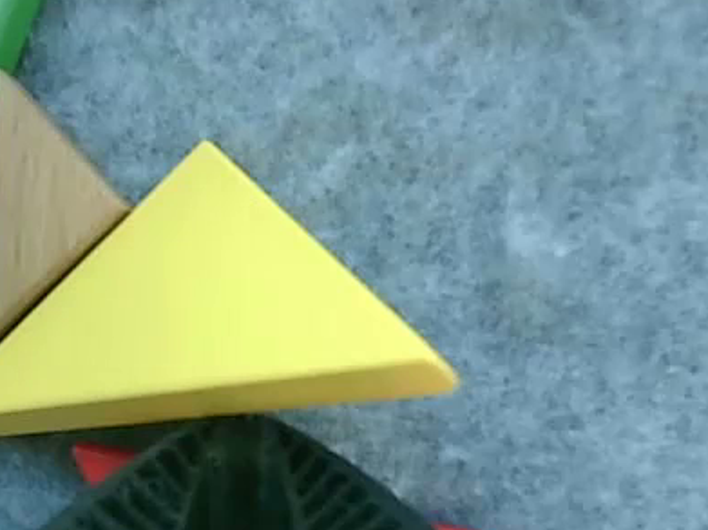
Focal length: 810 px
The depth at the point at x=165, y=236 is 5 inches.
By my estimate, the point at x=89, y=442 is 5 inches from the camera.
The distance between the lens and the point at x=500, y=453 is 5 inches.
The point at x=477, y=11 appears at a camera distance of 6 inches.
The camera is separated from the point at x=29, y=123 by 5 inches.
The photo places the point at x=544, y=442 at a depth of 5 inches.
